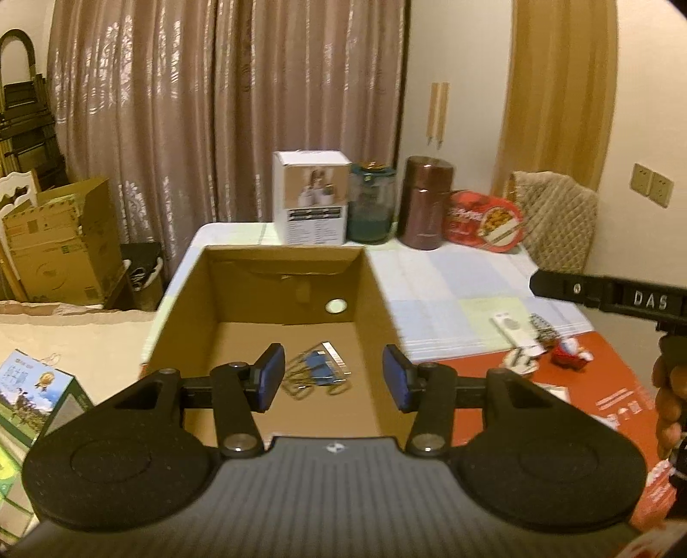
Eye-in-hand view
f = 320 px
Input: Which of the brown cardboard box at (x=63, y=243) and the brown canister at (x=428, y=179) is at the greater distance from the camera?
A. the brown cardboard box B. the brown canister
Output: A. the brown cardboard box
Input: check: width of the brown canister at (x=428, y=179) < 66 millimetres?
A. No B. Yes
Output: A. No
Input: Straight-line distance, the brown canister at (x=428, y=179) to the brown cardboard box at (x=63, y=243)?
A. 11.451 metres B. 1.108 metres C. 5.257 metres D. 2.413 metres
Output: B. 1.108 metres
